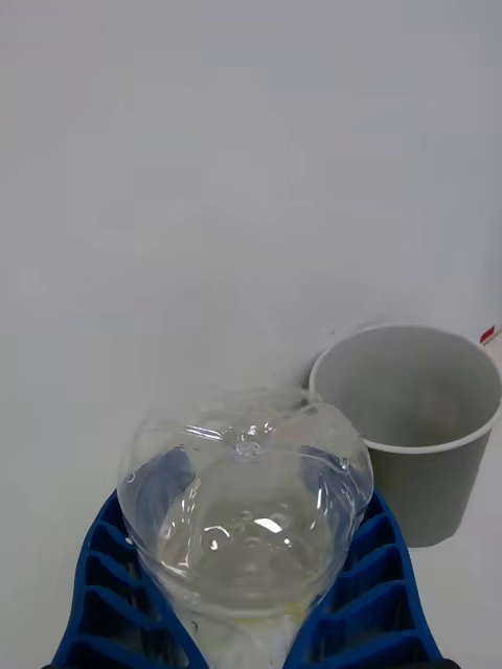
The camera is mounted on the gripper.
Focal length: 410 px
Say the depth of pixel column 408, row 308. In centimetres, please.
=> 59.4 centimetres or so.
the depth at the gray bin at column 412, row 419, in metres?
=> Looks like 0.578 metres.
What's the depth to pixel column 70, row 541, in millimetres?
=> 413 millimetres or so.
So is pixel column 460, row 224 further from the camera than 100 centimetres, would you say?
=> no
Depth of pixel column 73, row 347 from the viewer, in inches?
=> Roughly 13.6 inches from the viewpoint.
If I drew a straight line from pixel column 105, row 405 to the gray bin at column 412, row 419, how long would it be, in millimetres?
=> It's about 418 millimetres.
